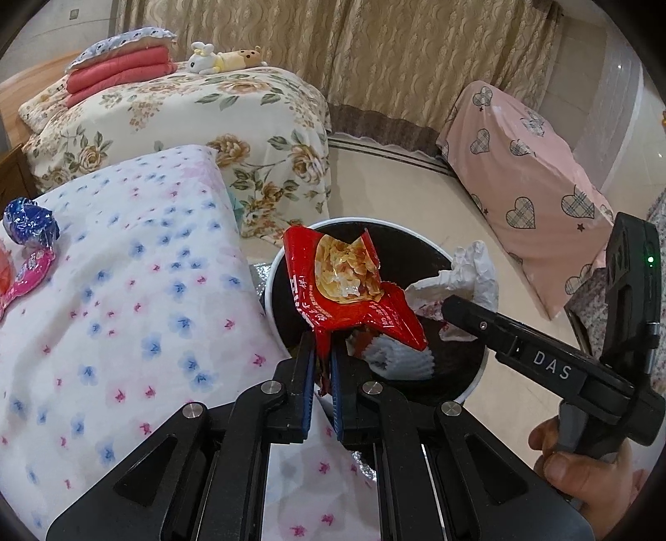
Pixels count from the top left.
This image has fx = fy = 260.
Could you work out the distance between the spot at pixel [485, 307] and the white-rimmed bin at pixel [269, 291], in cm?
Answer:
14.8 cm.
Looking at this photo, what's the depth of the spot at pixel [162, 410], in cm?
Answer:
10.1 cm.
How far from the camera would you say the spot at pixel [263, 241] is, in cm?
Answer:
87.6 cm.
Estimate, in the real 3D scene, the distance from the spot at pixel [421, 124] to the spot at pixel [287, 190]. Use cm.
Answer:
152.1 cm.
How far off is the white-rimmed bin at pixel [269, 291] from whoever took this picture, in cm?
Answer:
17.9 cm.
